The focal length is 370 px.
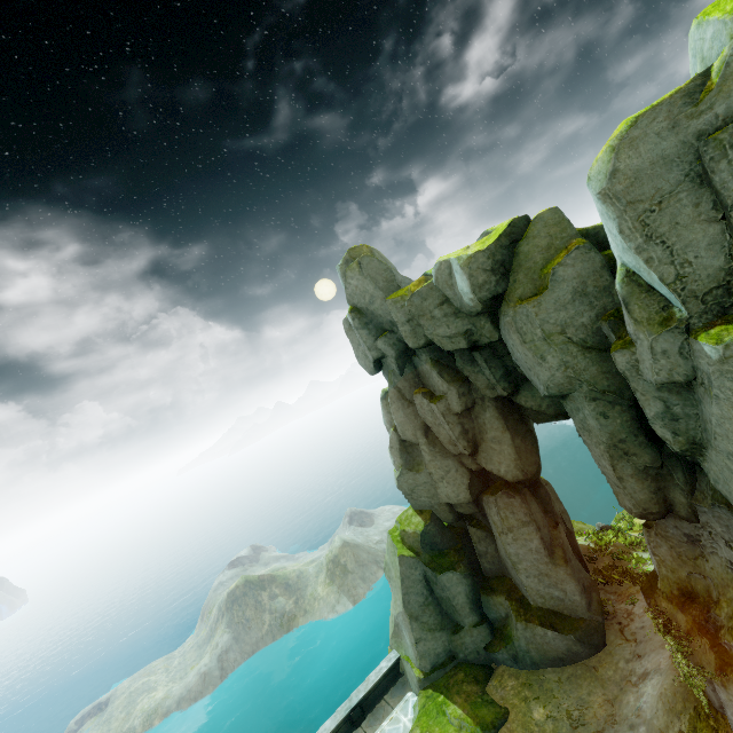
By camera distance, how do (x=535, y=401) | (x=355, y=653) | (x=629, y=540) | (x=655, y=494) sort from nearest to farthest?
(x=655, y=494), (x=535, y=401), (x=629, y=540), (x=355, y=653)

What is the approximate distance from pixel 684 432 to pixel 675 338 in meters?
2.49

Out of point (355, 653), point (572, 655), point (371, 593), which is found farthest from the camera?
point (371, 593)

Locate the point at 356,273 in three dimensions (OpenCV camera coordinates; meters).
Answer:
(-0.46, -4.43, 17.39)

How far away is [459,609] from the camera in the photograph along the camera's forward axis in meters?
17.2

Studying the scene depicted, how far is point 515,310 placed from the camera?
10.4 meters

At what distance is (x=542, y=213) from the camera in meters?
10.9

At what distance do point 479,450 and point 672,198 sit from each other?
11.7 m

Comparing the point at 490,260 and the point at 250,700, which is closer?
the point at 490,260

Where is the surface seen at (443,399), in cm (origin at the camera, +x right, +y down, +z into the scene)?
(330, 139, 1563)

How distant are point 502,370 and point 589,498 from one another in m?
49.2

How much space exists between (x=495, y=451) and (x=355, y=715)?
1411cm

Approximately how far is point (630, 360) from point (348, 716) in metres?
19.8

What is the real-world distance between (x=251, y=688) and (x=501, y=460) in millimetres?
46086

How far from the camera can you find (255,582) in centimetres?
5050

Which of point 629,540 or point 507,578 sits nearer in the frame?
point 507,578

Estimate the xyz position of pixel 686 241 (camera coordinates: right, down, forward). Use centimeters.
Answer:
(571, -224, 654)

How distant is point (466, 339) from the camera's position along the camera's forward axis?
1321 cm

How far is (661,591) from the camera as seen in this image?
35.2 feet

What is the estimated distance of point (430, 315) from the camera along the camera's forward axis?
13.6 m

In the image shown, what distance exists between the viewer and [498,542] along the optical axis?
55.5 ft

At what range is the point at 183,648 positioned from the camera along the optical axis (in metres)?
53.1

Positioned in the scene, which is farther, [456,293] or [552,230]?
[456,293]
